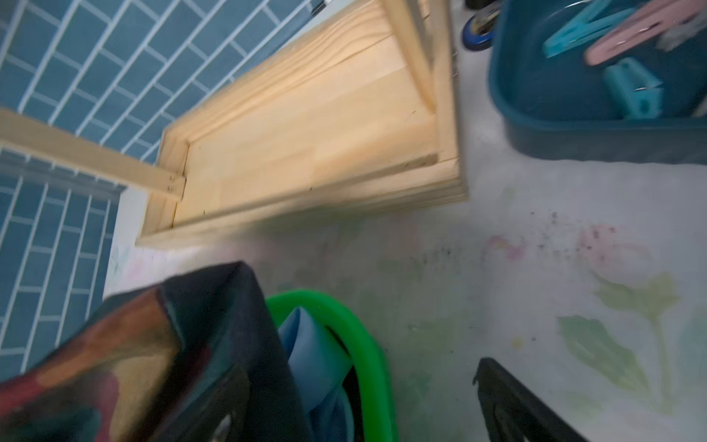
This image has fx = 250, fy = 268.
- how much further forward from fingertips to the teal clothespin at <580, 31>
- ~19.3 centimetres
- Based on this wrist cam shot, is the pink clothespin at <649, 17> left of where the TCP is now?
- No
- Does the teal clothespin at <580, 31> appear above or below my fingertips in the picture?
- Above
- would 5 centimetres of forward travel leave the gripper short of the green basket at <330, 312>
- Yes
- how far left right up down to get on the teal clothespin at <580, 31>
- Right: 18.4 centimetres, then up: 13.3 centimetres
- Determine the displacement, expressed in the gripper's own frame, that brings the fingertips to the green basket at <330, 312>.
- Left: 1.9 centimetres, then down: 3.8 centimetres, then forward: 6.8 centimetres
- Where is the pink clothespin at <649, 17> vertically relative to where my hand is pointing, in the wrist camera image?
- Up: 13.5 centimetres
